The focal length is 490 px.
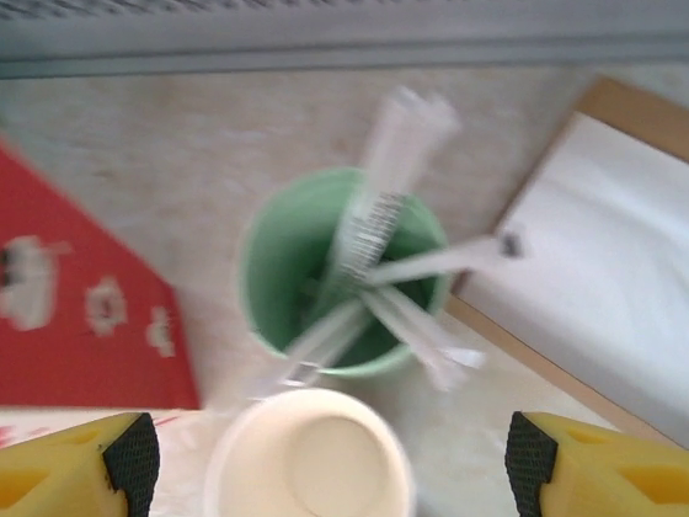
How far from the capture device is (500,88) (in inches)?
17.10

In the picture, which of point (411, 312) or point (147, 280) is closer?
point (411, 312)

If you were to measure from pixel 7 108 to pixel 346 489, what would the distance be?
19.76 inches

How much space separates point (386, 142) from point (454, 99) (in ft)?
0.809

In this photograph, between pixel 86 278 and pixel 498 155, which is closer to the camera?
pixel 86 278

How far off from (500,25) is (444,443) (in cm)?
37.1

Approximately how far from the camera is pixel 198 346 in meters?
0.392

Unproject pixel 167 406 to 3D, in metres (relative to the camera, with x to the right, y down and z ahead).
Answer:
(-0.116, 0.098, 0.315)

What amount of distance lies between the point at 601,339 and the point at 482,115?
8.22 inches

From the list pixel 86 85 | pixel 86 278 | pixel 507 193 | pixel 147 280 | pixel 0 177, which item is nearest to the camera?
pixel 0 177

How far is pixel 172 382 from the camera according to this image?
337 millimetres

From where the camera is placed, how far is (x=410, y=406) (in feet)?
1.184

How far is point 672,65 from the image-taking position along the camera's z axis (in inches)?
16.65

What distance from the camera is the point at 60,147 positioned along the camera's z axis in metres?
0.468

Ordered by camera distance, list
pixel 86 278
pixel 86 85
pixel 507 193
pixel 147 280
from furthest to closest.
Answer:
1. pixel 86 85
2. pixel 507 193
3. pixel 147 280
4. pixel 86 278

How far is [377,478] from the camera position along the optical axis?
31.1 centimetres

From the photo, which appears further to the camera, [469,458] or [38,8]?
[38,8]

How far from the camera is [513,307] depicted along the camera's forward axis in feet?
1.227

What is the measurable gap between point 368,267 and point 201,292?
0.603ft

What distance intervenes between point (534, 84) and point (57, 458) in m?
0.458

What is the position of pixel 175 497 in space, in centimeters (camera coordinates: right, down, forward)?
(-12.7, 17.9, 35.8)

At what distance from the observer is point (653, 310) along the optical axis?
1.157 ft

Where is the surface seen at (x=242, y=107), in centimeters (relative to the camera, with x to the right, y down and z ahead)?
(-9.7, -14.4, 45.8)
